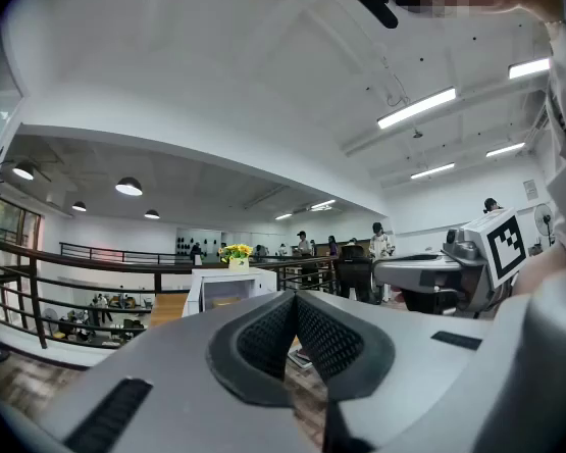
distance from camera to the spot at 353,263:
1.76 m
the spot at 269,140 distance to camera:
2.05 m
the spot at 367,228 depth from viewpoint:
5.39 m
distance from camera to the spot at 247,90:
1.89 m
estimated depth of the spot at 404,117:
1.45 m
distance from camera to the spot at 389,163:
3.77 m
